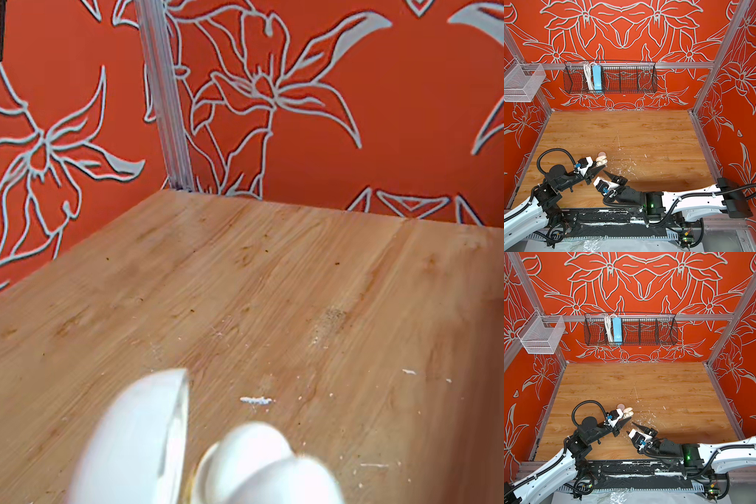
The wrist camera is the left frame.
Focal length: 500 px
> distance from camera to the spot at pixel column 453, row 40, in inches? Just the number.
26
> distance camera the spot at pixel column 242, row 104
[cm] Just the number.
86
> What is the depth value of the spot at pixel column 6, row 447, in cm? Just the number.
42
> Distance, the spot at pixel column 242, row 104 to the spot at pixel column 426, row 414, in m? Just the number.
0.61
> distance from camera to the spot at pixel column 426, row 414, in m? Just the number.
0.40
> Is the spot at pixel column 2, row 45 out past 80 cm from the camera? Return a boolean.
False
